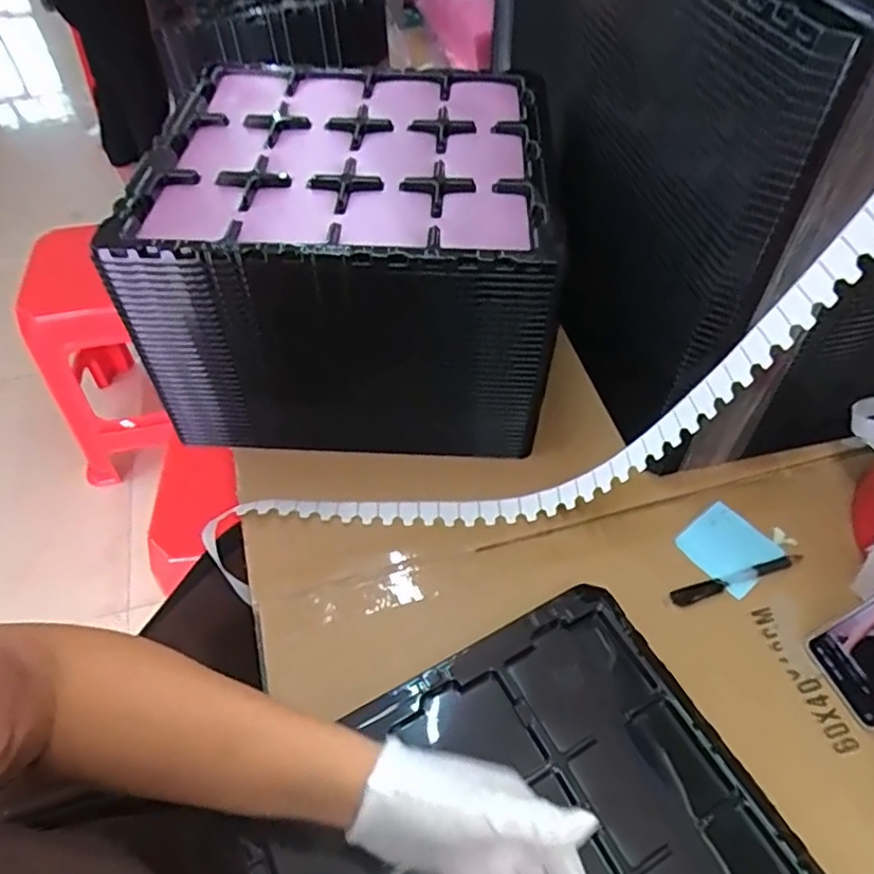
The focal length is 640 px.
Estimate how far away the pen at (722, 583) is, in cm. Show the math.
Edge pixels: (669, 599), (800, 559)
Actual size across the view: about 12.4 cm
Size in the image = sqrt((800 - 669)^2 + (599 - 559)^2) = 137 px
Depth = focal length * actual size / size in the image = 640 * 12.4 / 137 = 57.9 cm
